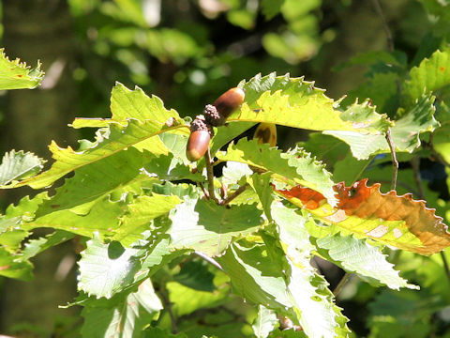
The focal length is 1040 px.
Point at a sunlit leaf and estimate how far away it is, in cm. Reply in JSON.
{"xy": [301, 107], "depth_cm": 56.2}
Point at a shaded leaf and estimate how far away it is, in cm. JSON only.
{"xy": [112, 134], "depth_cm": 57.0}
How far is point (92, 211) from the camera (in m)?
0.650
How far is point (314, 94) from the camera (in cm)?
56.0
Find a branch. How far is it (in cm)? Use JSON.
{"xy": [393, 160], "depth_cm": 66.9}
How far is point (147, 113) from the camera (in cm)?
58.1
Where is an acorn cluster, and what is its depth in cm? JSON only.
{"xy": [211, 120], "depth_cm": 58.4}
